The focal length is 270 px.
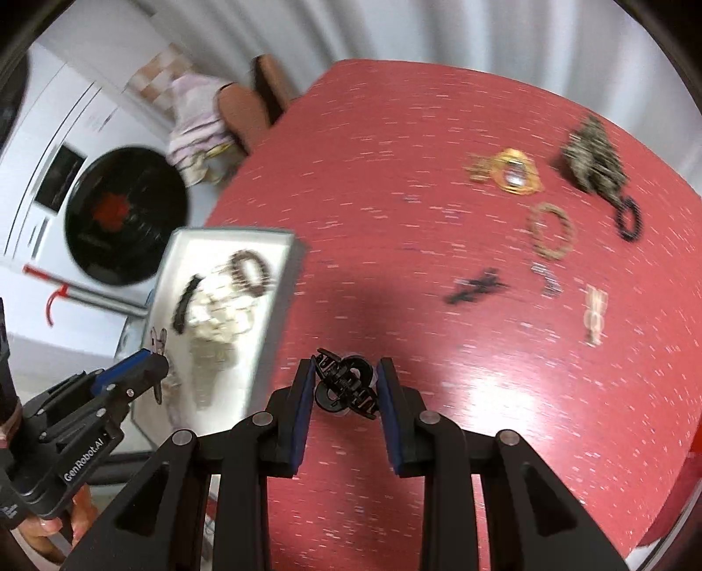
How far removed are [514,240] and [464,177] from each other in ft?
0.283

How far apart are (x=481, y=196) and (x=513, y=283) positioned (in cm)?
9.4

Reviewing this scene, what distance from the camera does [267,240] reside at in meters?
0.286

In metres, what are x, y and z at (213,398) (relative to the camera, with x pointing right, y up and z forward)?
(-0.147, -0.110, 0.270)

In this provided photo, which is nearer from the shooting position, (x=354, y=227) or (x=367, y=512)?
(x=367, y=512)

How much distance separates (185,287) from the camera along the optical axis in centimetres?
32.9

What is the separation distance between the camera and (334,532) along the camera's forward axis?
7.67 inches

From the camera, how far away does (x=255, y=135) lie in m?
0.531

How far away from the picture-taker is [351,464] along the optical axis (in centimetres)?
21.1

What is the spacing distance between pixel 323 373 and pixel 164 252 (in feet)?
3.343

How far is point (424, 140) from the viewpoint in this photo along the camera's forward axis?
10.66 inches

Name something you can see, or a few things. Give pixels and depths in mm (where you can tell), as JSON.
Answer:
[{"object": "small black clip", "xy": [476, 287], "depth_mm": 214}, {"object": "beige clip", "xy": [595, 314]}, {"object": "silver chain", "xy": [546, 278]}, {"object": "black coiled hair tie", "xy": [628, 218]}, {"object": "braided tan ring", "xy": [551, 231]}, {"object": "red speckled table", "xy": [395, 145], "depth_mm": 281}]

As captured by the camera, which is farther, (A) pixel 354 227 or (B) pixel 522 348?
(A) pixel 354 227

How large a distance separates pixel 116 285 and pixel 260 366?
890mm

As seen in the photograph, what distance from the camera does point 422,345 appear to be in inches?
8.62

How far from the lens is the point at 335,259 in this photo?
267 mm

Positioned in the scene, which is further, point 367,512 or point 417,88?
point 417,88

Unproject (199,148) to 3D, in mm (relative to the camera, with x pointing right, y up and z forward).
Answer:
(-378, 399, 556)
